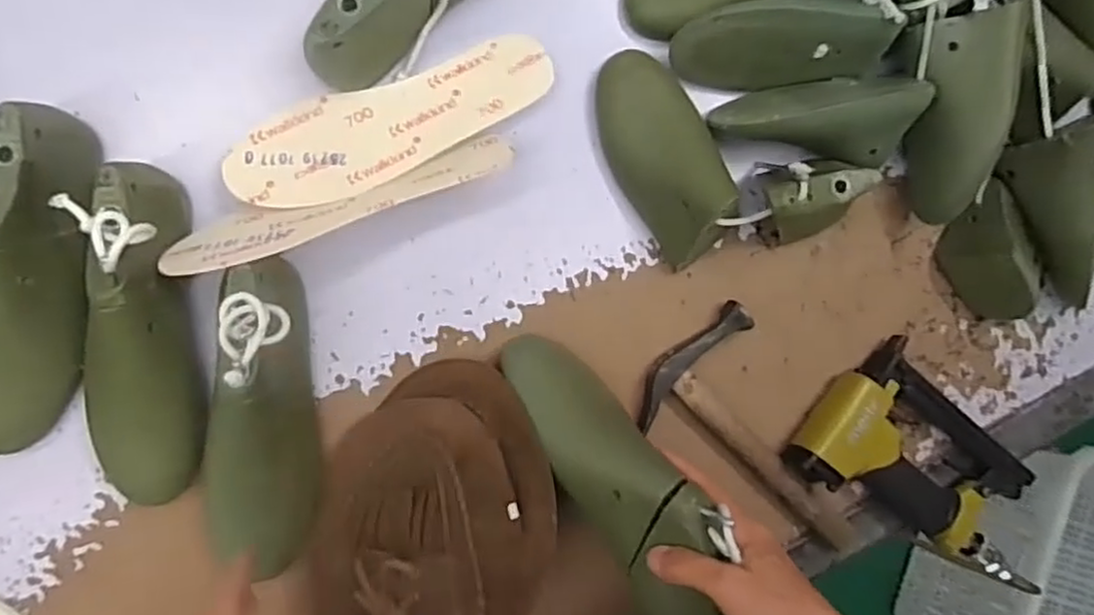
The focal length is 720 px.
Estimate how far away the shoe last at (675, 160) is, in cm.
57.4
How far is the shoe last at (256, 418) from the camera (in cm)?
51.4
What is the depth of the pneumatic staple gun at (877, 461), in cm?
62.1
